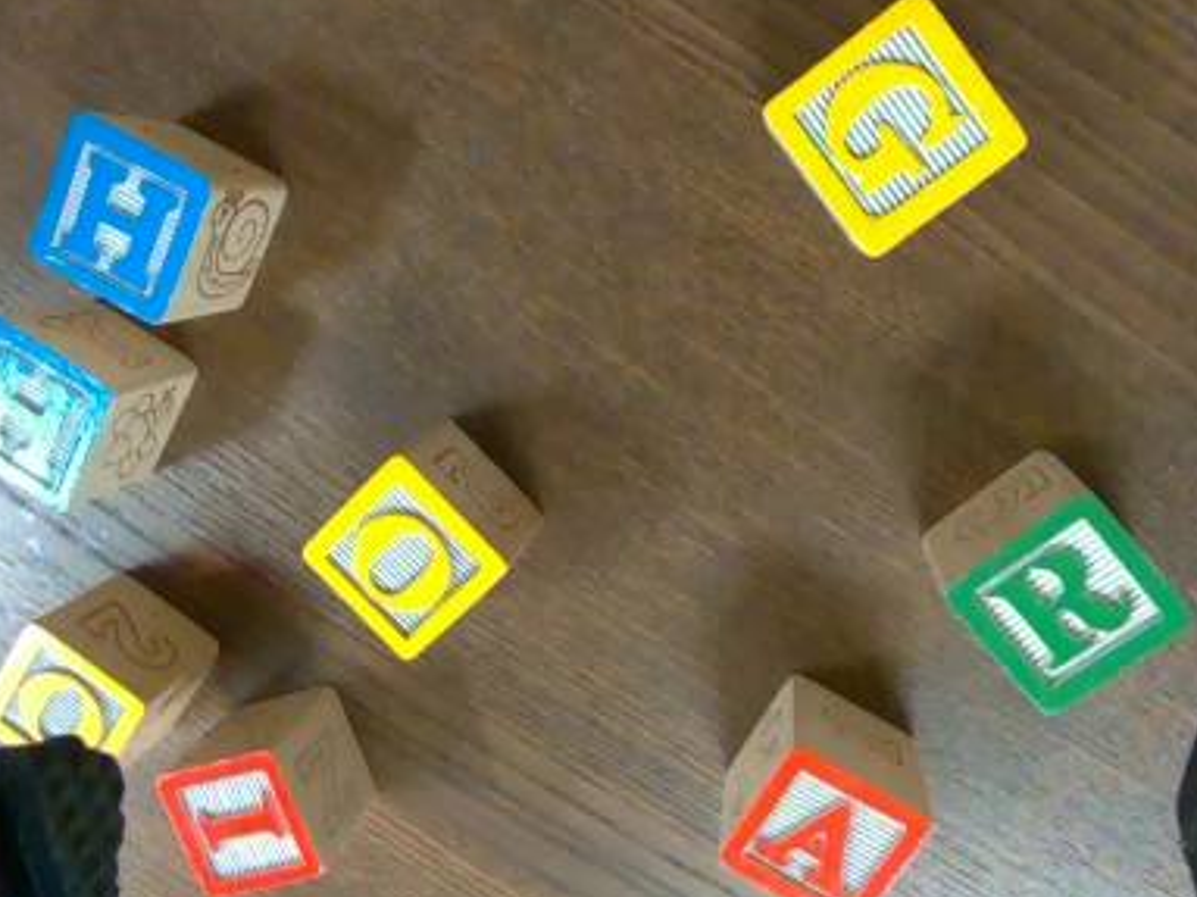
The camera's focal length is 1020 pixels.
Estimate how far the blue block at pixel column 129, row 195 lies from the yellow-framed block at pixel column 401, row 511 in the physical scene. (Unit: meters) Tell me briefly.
It comes to 0.076 meters.

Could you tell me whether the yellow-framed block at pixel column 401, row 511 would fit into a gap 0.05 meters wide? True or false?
true

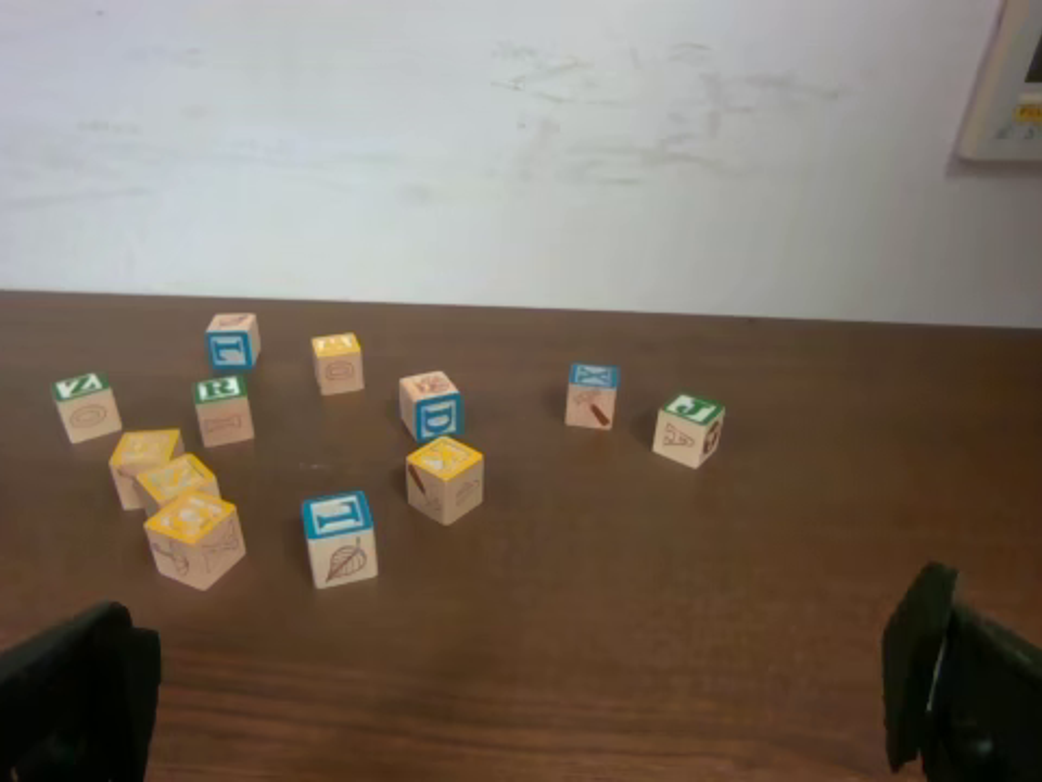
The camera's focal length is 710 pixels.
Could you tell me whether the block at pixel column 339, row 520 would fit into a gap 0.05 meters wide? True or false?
true

